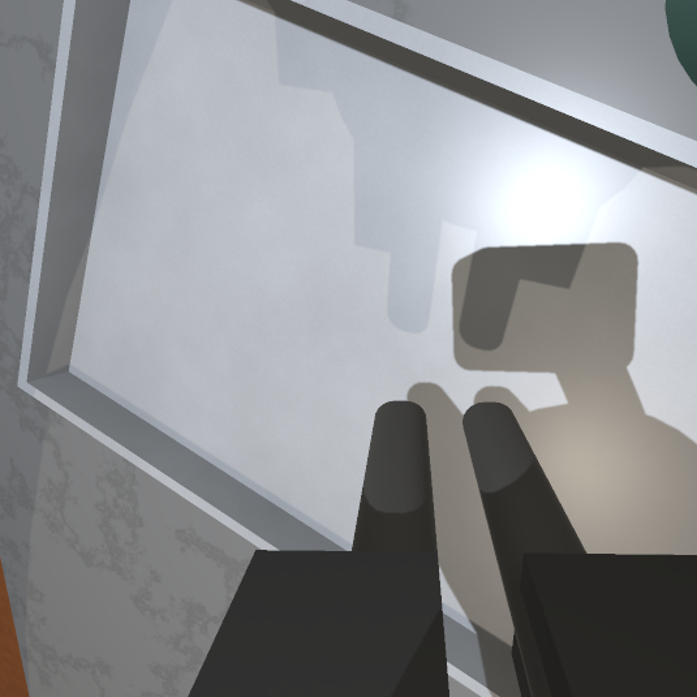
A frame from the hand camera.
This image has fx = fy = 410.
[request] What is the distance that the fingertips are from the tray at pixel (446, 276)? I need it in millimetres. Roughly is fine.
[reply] 49
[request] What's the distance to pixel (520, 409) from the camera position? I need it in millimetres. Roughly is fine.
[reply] 137
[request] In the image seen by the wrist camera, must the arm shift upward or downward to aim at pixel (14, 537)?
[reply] down
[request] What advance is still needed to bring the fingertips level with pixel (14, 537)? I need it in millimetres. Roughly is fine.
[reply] 101
